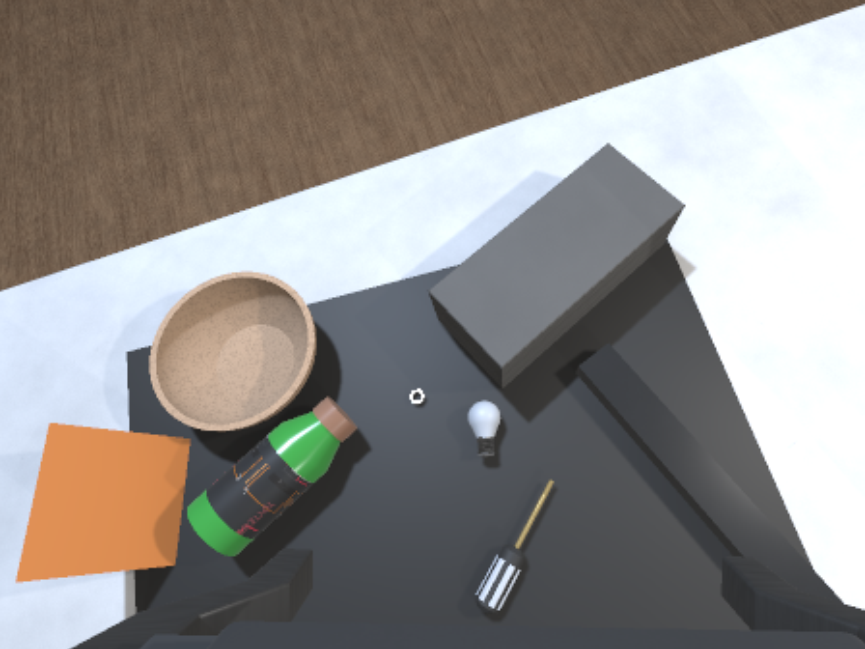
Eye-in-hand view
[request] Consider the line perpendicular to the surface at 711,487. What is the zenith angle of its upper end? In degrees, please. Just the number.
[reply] 0
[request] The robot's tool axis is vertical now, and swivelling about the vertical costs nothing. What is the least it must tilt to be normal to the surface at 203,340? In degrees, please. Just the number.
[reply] 48
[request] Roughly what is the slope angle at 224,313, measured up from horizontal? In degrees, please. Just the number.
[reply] 50
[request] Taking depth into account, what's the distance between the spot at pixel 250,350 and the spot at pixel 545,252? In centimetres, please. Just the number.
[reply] 23
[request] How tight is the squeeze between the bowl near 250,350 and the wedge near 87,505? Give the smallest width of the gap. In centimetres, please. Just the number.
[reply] 2
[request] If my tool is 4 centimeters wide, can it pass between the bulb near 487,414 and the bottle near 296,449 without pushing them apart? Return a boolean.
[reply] true
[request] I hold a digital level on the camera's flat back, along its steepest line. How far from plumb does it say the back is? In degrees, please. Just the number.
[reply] 68
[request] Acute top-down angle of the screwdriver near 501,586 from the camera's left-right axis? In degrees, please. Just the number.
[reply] 58
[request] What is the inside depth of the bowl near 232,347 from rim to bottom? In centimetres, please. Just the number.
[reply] 4
